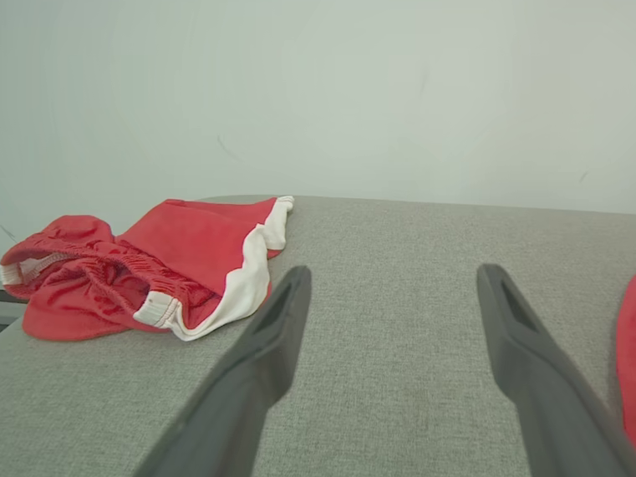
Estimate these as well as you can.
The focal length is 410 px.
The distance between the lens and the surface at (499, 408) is 20.9 cm.
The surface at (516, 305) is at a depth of 8.6 cm.
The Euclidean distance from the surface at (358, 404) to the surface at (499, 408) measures 8.1 cm.
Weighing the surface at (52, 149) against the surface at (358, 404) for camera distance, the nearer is the surface at (358, 404).
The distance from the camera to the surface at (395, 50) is 57.9 cm.
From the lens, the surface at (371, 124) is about 62.5 cm away.
